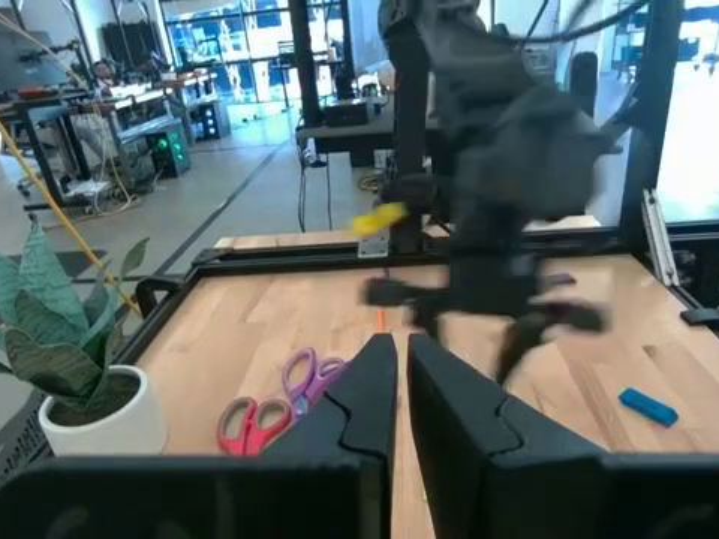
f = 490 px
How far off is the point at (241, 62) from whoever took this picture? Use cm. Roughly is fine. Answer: Approximately 517 centimetres
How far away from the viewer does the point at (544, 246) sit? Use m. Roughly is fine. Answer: Approximately 0.80 metres
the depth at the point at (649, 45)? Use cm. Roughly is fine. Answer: Approximately 64 centimetres
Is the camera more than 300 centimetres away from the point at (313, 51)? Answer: No
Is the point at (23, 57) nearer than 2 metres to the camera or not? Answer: No
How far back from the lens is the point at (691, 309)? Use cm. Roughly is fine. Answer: Approximately 62 centimetres
